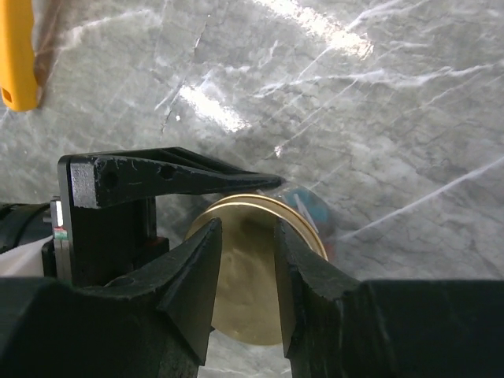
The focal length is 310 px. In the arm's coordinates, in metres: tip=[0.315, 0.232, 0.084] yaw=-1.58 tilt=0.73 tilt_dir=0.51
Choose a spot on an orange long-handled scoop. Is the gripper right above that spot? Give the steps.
Orange long-handled scoop: at (18, 83)
Where the gripper would land: (255, 219)
Offset right in the image ≈ -0.247 m
Offset up in the image ≈ 0.077 m
Image right, in the arm's axes = (cos(yaw), sin(yaw)) = (cos(-1.58), sin(-1.58)) = (-0.009, -1.000)
Image up, in the arm's axes = (-sin(yaw), cos(yaw)) = (1.000, -0.009)
Move = offset right * image right + offset up * image up = -0.247 * (-0.009, -1.000) + 0.077 * (1.000, -0.009) = (0.079, 0.246) m
Goal = tip + move = (0.315, 0.232) + (0.079, 0.246) = (0.394, 0.478) m
Length of the move = sqrt(0.079^2 + 0.246^2) = 0.258 m
Lined up (within 0.02 m)? 0.258 >= 0.02, so no
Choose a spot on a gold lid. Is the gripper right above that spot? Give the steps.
Gold lid: at (246, 309)
Where the gripper would land: (255, 219)
Offset right in the image ≈ -0.004 m
Offset up in the image ≈ -0.051 m
Image right, in the arm's axes = (cos(yaw), sin(yaw)) = (cos(-1.58), sin(-1.58)) = (-0.009, -1.000)
Image up, in the arm's axes = (-sin(yaw), cos(yaw)) = (1.000, -0.009)
Move = offset right * image right + offset up * image up = -0.004 * (-0.009, -1.000) + (-0.051) * (1.000, -0.009) = (-0.051, 0.004) m
Goal = tip + move = (0.315, 0.232) + (-0.051, 0.004) = (0.264, 0.236) m
Length of the move = sqrt((-0.051)^2 + 0.004^2) = 0.051 m
Lined up (within 0.02 m)? 0.051 >= 0.02, so no
